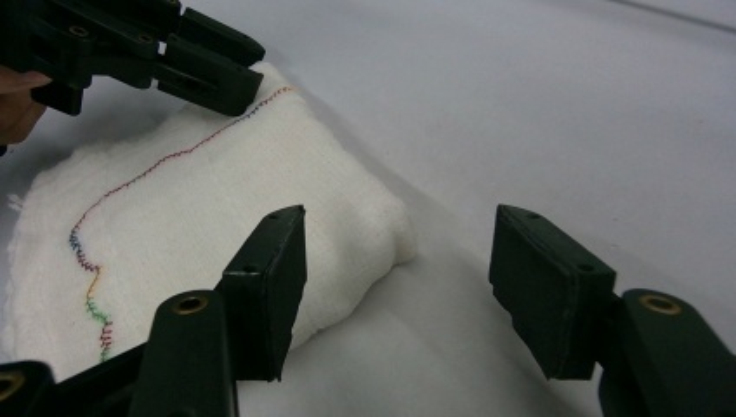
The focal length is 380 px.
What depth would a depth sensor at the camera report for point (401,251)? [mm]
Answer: 130 mm
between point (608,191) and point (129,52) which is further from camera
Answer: point (129,52)
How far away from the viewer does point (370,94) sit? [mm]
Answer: 181 mm
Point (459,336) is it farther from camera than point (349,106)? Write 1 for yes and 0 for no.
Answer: 0
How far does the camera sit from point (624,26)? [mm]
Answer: 166 mm
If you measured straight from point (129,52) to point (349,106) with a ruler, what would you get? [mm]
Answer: 94 mm
